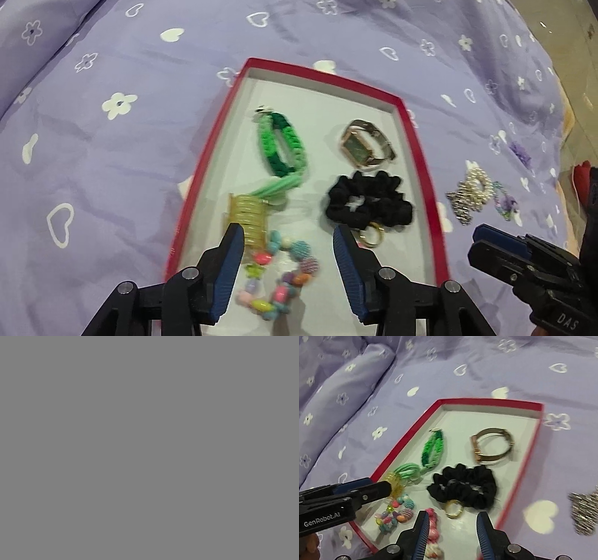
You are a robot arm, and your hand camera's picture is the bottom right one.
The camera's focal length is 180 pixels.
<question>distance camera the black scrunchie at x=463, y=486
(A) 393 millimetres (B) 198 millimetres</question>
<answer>B</answer>
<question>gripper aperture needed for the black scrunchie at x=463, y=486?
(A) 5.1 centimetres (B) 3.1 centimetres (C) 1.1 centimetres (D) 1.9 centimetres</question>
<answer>A</answer>
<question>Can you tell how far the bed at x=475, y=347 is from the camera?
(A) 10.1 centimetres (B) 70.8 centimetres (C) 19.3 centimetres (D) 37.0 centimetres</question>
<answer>D</answer>
